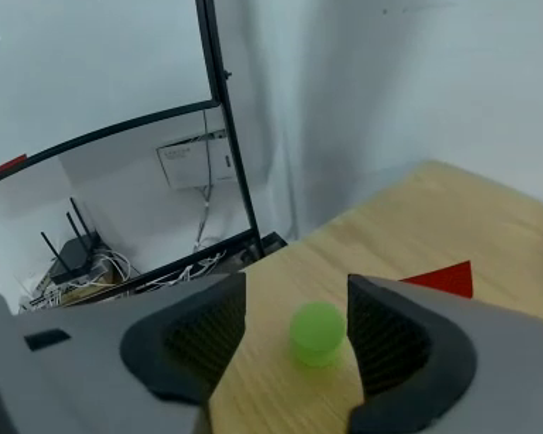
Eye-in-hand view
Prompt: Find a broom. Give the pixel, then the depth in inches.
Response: This photo doesn't show any broom.

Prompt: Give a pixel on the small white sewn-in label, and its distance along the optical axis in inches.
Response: I can't spot any small white sewn-in label.

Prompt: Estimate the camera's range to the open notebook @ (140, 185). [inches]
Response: I'd need a view that shows the open notebook, and this one doesn't.

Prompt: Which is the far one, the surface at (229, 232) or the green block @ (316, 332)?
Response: The surface at (229, 232) is deeper.

